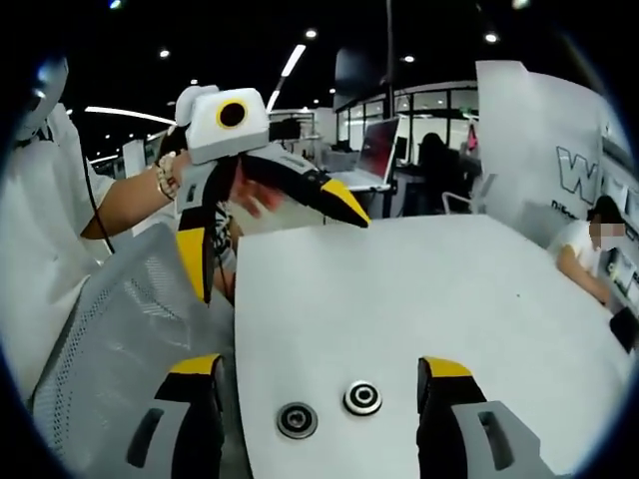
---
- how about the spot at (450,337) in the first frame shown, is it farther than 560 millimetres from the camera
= no
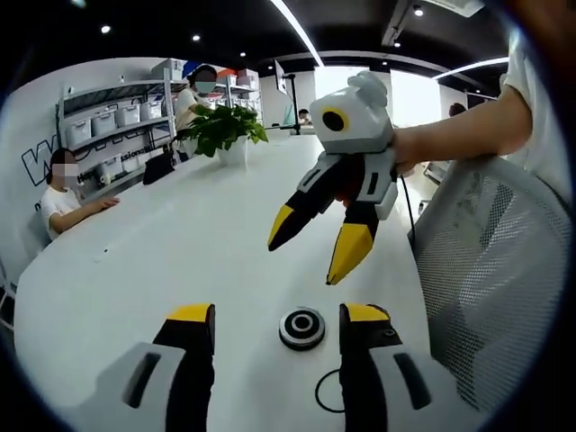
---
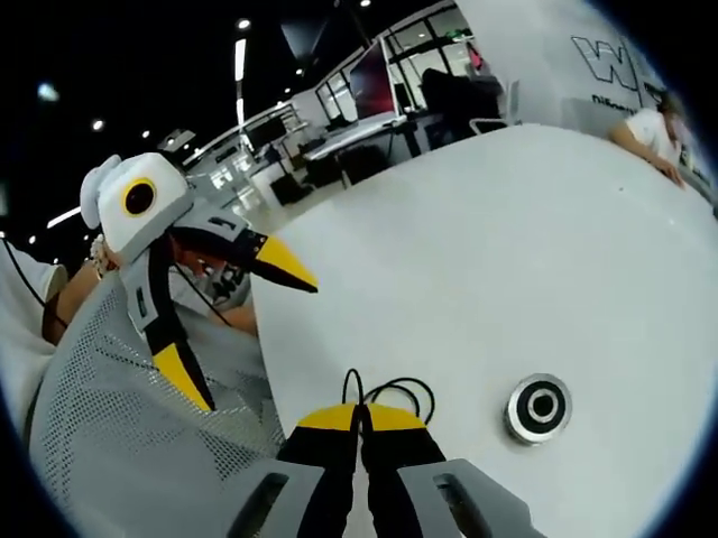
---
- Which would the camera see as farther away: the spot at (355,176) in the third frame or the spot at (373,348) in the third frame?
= spot at (355,176) in the third frame
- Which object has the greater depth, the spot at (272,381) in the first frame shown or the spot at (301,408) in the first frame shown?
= spot at (272,381) in the first frame shown
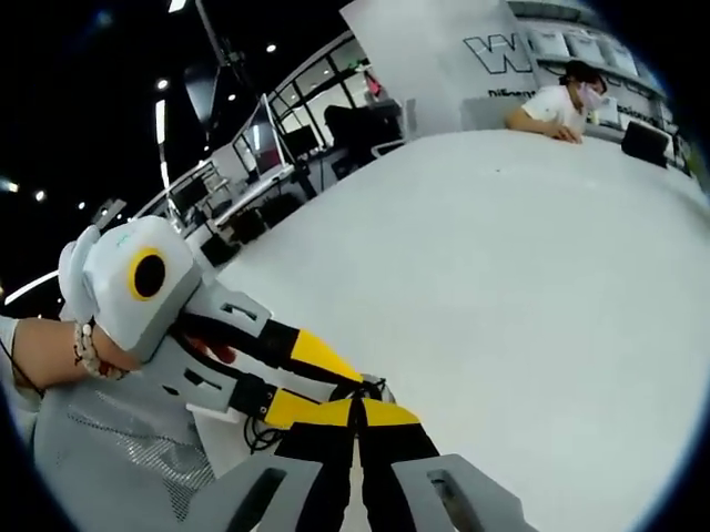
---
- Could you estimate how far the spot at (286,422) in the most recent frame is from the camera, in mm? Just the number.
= 104
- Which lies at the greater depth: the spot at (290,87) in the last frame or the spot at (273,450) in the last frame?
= spot at (290,87) in the last frame
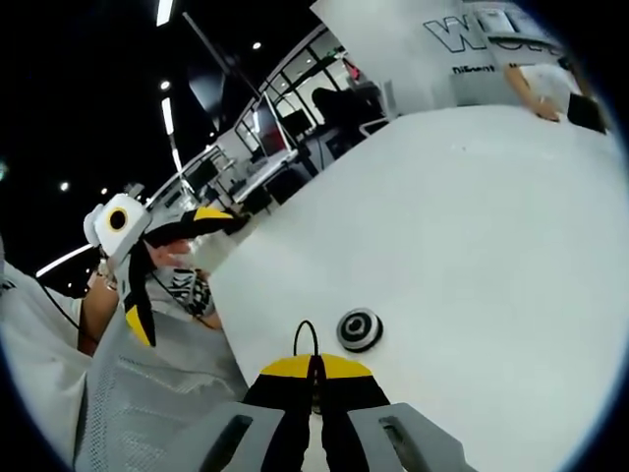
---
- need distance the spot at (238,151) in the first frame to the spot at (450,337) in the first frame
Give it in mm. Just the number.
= 379
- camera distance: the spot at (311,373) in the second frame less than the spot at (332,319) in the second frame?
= yes
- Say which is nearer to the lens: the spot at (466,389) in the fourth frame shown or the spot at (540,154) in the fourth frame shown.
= spot at (466,389) in the fourth frame shown
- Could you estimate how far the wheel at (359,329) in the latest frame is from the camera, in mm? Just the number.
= 178
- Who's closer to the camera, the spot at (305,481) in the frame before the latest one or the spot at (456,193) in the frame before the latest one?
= spot at (305,481) in the frame before the latest one
